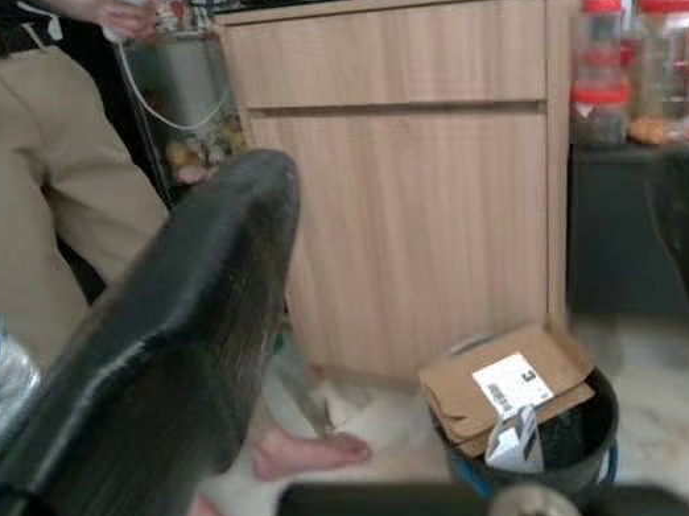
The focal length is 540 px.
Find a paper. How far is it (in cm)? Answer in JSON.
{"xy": [510, 382], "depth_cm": 87.2}
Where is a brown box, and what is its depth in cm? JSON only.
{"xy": [459, 405], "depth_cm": 84.0}
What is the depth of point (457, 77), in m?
0.824
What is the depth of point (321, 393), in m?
1.280
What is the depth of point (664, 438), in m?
1.060
